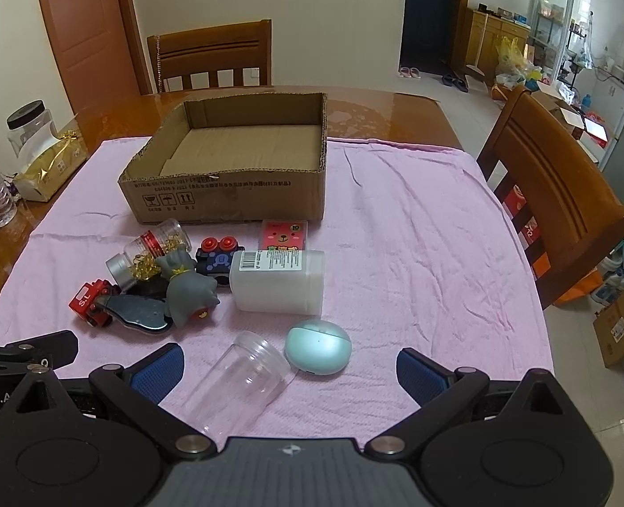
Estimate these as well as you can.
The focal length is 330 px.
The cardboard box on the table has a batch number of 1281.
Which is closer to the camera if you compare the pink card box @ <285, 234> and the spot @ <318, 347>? The spot @ <318, 347>.
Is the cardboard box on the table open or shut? Open
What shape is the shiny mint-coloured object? Rounded oval
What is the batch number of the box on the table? The box's batch number is 1281.
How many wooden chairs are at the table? Two chairs
